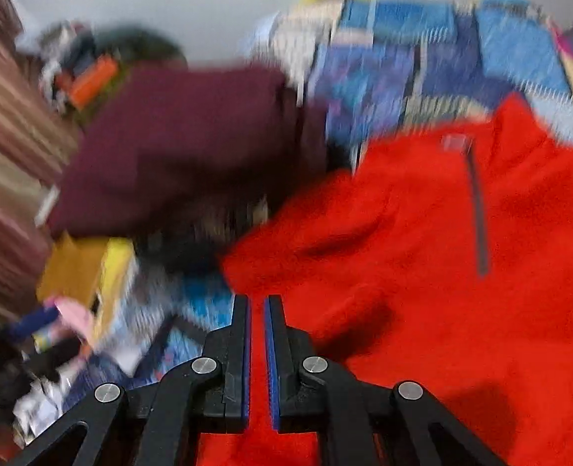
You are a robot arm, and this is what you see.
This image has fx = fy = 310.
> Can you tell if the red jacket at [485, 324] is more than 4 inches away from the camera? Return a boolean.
true
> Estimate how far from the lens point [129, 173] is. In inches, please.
9.4 inches
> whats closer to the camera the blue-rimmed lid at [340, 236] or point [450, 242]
I can't spot any blue-rimmed lid.
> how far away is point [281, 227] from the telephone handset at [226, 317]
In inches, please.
I can't see the telephone handset here.
